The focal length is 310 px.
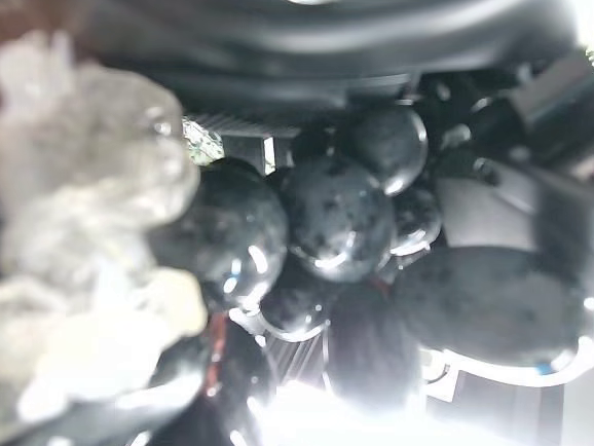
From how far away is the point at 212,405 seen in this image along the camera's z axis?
6.2cm

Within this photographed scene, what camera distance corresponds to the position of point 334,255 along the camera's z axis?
0.064 meters

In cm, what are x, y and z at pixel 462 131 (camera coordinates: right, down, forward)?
(3.4, -1.9, 6.3)

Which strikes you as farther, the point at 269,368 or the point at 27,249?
the point at 269,368

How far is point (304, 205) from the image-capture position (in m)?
0.064

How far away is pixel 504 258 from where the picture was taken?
0.194 feet

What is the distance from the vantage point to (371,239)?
65mm

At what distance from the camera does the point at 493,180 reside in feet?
0.192

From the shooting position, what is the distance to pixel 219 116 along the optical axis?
0.069 m

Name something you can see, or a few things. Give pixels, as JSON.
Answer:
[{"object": "grapes", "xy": [327, 215]}]

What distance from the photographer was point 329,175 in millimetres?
64

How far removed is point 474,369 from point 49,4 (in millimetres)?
93

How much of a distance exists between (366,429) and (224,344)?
0.036 metres

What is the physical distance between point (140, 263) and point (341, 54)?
4.8cm

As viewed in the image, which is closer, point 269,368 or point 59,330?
point 59,330

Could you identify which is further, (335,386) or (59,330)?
(335,386)

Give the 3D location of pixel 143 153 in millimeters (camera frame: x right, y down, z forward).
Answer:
(-24, -11, 51)

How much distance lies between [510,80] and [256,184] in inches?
2.05
